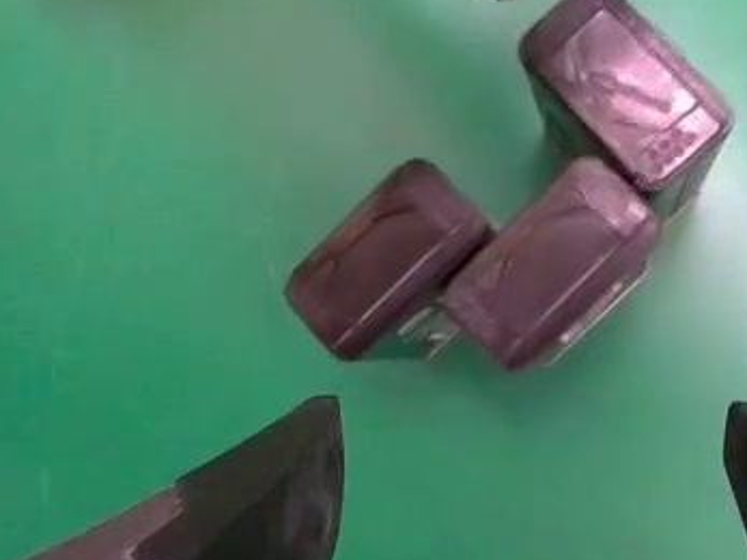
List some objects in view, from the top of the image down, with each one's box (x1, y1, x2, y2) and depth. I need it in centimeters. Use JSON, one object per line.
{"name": "black plastic part", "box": [443, 159, 661, 370], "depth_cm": 18.7}
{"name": "black plastic part", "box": [284, 159, 493, 360], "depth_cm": 19.6}

